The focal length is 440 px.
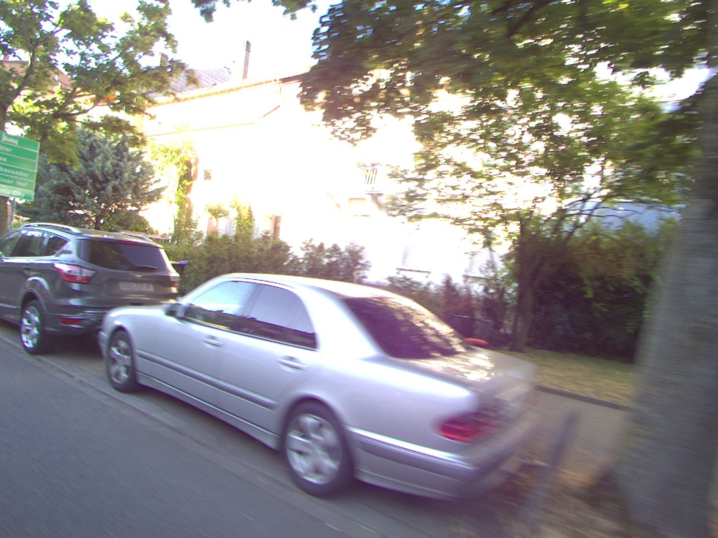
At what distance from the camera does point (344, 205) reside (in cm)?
1850

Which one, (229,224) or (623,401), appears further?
(229,224)

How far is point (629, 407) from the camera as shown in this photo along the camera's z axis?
21.2ft

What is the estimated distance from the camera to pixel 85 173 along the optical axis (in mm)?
15739

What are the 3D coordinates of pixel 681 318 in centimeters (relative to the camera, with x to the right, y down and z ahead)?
(196, 29, 267)

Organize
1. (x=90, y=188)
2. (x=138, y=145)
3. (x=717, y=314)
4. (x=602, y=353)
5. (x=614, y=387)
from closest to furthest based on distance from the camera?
(x=717, y=314) → (x=614, y=387) → (x=602, y=353) → (x=138, y=145) → (x=90, y=188)

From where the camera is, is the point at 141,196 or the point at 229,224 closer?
the point at 141,196

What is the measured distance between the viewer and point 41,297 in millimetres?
5630

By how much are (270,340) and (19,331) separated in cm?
481

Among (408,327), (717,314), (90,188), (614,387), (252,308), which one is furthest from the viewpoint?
(90,188)

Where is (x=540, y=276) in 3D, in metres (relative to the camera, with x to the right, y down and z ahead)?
(4.17, 0.17, 10.16)

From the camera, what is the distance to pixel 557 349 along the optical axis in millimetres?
11534

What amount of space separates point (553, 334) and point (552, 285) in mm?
1279

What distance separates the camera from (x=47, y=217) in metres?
15.9

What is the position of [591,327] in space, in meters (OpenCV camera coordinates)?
(5.96, 1.45, 11.26)

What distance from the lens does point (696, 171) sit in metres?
2.81

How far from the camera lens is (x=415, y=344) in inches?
124

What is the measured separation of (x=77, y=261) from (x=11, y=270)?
4.61ft

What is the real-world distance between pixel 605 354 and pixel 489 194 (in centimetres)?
483

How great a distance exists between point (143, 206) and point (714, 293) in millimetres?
18855

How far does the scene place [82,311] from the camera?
18.3ft

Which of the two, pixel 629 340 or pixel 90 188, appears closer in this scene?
pixel 629 340

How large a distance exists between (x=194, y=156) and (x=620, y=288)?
22.5 meters
